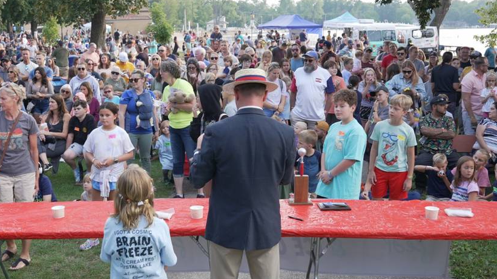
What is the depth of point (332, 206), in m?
4.859
